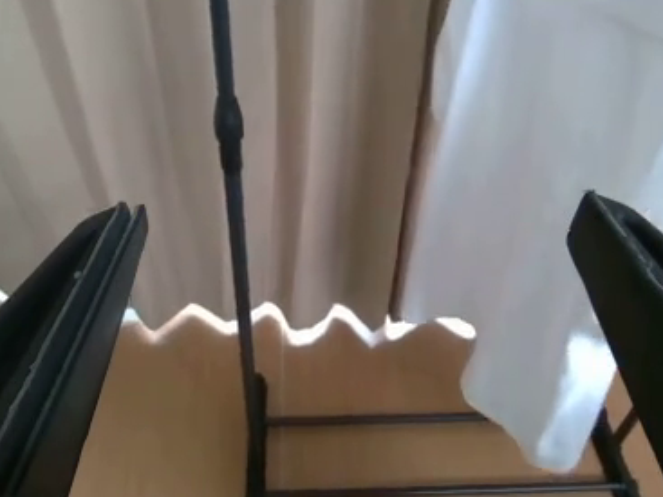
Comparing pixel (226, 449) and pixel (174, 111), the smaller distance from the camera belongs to pixel (174, 111).
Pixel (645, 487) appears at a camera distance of 124 centimeters.
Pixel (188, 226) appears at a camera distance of 126 centimeters.
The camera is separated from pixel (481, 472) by 124 centimeters.
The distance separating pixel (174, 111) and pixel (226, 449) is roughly 71 centimeters.
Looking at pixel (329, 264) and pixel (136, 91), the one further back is pixel (329, 264).
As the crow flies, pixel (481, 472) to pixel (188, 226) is 80 centimeters.
